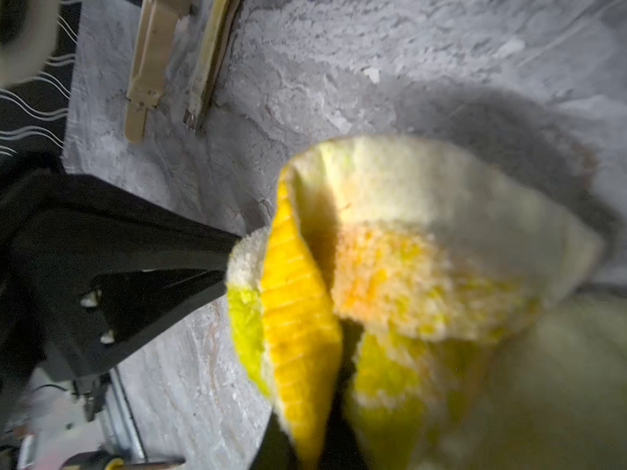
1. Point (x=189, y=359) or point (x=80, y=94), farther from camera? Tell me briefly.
Point (x=80, y=94) is deeper.
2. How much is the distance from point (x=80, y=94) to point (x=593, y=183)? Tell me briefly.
Estimated: 44.1 cm.
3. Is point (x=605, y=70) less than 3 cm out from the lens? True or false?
false
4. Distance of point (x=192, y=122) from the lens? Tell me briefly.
Approximately 16.0 cm.
